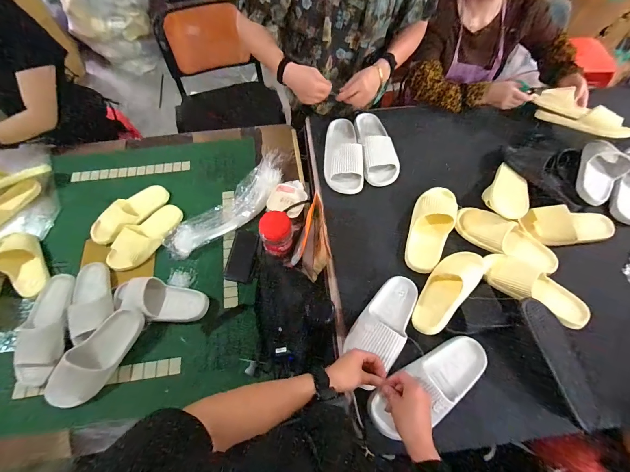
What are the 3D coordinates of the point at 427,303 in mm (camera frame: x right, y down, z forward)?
(269, 160, 719)

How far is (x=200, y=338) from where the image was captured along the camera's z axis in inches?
31.71

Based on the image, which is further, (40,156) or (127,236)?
(40,156)

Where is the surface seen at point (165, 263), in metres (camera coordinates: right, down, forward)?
(-0.432, 0.079, 0.873)

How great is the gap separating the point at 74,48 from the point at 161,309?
2.158m

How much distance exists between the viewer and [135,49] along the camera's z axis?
2062 mm

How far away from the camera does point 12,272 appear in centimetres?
80.7

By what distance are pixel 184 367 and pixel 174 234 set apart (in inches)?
14.58

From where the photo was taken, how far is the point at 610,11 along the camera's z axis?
1.892m

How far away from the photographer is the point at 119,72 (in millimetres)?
2106

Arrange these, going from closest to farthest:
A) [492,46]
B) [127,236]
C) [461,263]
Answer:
[461,263] → [127,236] → [492,46]

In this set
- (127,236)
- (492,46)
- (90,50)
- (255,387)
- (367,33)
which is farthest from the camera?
(90,50)

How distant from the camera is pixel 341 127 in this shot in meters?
0.988

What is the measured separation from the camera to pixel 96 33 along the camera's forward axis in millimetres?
1931

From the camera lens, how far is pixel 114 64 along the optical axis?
6.766 feet

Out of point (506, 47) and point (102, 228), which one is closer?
point (102, 228)

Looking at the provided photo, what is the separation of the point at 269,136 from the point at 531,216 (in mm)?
877

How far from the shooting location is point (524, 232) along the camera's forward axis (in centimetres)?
82.0

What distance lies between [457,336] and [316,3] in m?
0.870

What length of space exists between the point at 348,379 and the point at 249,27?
94.2 cm

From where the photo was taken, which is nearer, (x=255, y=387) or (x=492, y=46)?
(x=255, y=387)

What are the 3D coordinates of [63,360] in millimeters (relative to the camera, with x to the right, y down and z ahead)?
(-570, 282, 685)

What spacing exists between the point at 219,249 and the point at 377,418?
60.7 cm
